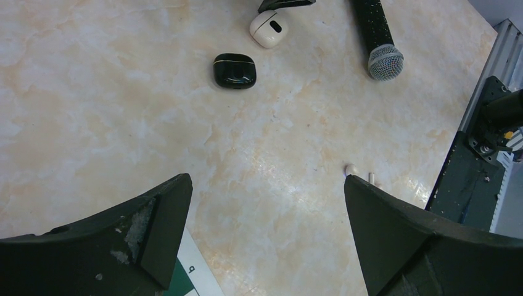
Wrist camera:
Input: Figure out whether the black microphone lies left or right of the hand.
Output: right
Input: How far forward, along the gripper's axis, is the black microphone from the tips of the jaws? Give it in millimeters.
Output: ~273 mm
